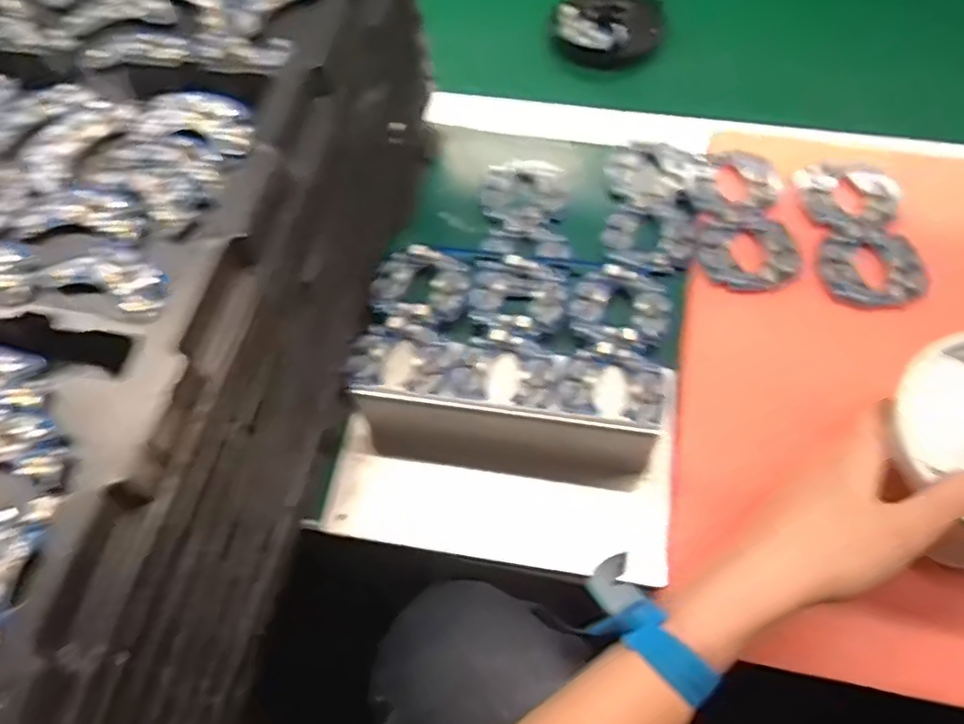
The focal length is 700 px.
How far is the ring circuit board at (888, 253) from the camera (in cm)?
48.0
